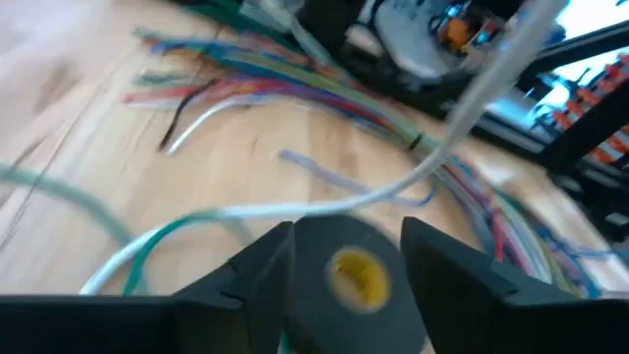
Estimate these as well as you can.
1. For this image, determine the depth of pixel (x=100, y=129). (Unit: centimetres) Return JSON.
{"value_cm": 15.8}
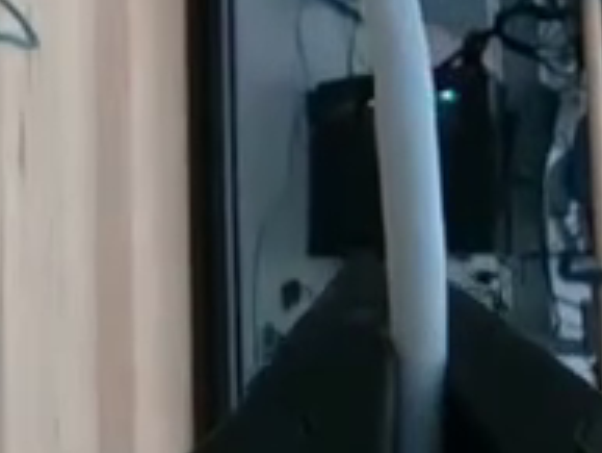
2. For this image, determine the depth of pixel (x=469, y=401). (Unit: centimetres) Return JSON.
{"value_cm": 7.7}
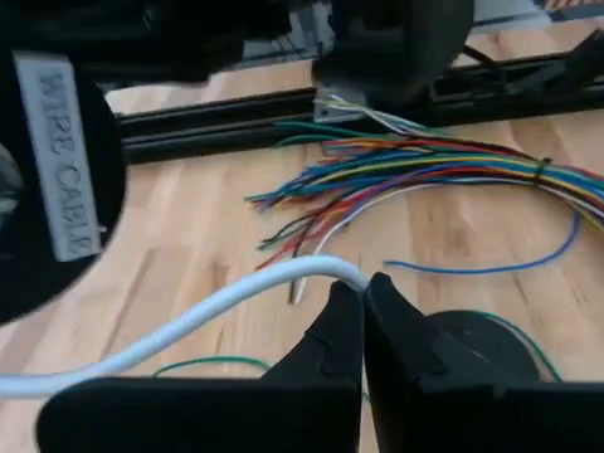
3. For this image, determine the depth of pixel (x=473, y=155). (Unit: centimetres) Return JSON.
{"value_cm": 31.0}
